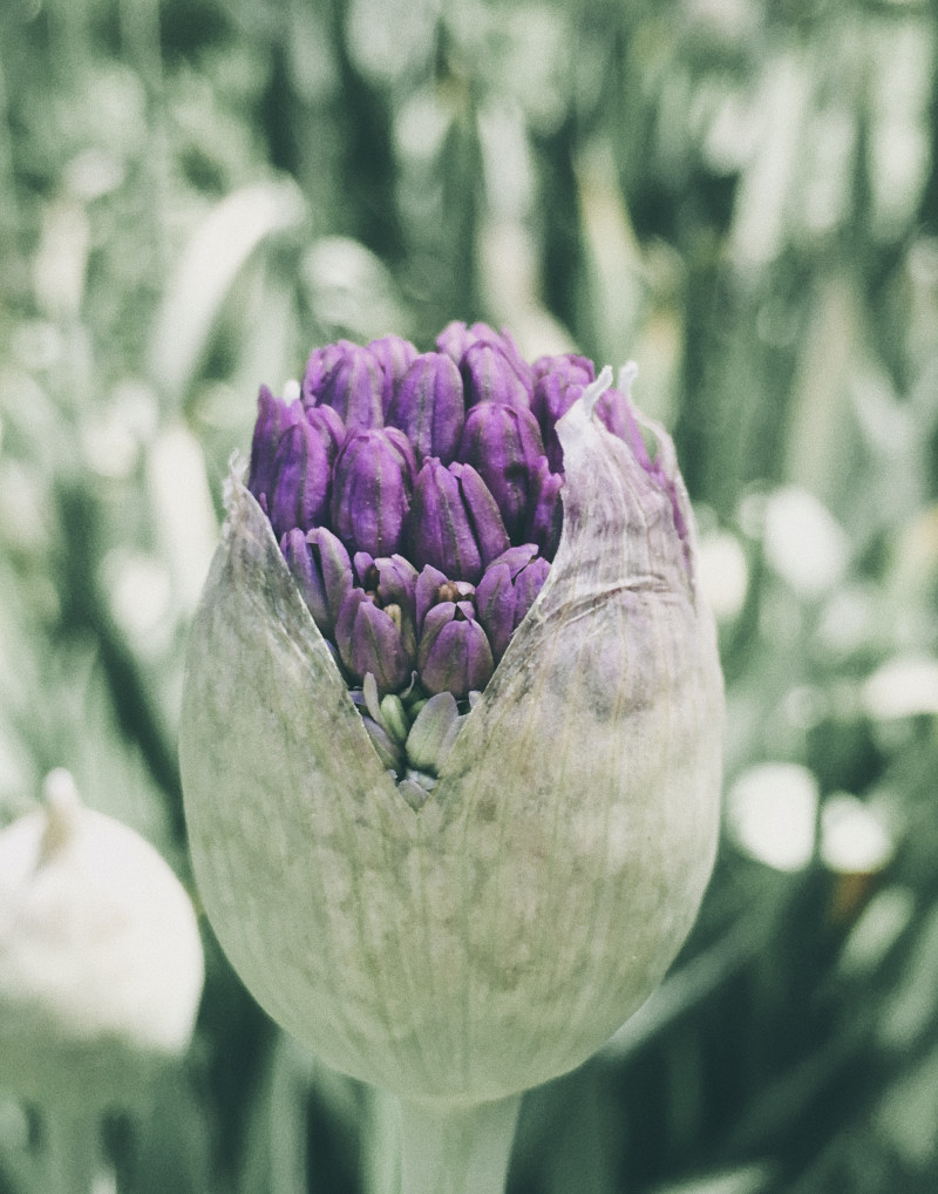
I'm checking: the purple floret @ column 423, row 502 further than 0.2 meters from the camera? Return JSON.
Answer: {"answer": false}
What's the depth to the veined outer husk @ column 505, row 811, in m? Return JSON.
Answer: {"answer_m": 0.116}
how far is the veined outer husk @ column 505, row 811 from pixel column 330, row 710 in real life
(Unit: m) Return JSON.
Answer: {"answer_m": 0.013}
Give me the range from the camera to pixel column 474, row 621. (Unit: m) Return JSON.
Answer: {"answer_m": 0.118}
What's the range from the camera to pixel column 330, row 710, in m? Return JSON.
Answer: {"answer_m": 0.116}
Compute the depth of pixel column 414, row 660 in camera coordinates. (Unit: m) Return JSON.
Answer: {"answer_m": 0.120}
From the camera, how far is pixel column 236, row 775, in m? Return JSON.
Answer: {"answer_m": 0.119}
